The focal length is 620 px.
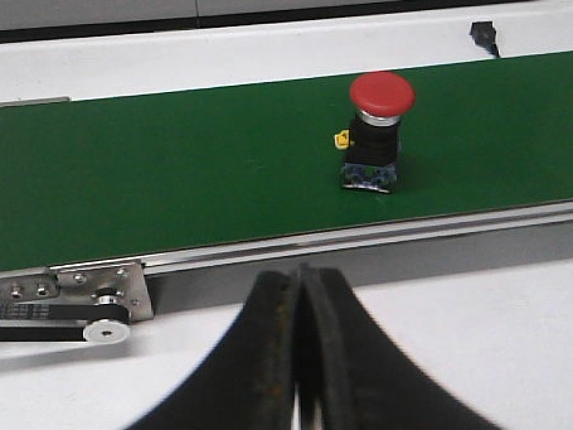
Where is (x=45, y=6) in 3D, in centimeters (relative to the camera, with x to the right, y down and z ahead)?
(-23.5, -20.3, 59.8)

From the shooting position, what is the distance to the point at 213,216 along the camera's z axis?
39.4 cm

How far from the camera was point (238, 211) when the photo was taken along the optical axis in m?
0.40

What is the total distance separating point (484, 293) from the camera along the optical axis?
1.437 ft

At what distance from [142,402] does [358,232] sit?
0.17 m

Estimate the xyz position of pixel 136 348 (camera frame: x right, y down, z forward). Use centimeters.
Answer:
(-9.8, 8.7, 41.5)

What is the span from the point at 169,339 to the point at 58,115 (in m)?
0.18

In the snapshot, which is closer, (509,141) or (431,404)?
(431,404)

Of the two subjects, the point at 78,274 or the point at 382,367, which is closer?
the point at 382,367

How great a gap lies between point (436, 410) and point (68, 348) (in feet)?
1.26

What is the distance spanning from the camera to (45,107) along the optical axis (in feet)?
1.50

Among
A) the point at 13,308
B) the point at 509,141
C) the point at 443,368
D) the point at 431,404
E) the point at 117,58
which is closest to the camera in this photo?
the point at 431,404

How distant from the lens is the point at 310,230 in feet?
1.27

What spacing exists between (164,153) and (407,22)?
34.1cm

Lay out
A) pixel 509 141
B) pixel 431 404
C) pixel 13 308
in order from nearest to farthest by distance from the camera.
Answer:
1. pixel 431 404
2. pixel 13 308
3. pixel 509 141

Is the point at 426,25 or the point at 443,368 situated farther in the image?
the point at 426,25

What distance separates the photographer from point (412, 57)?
60.3 centimetres

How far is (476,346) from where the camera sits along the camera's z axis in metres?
0.41

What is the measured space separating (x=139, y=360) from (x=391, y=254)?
0.625ft

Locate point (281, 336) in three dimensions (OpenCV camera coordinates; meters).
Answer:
(-0.001, 0.018, 0.093)

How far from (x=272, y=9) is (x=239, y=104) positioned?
0.717 feet

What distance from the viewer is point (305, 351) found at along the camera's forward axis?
10.9 centimetres

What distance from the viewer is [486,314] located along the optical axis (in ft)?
1.40
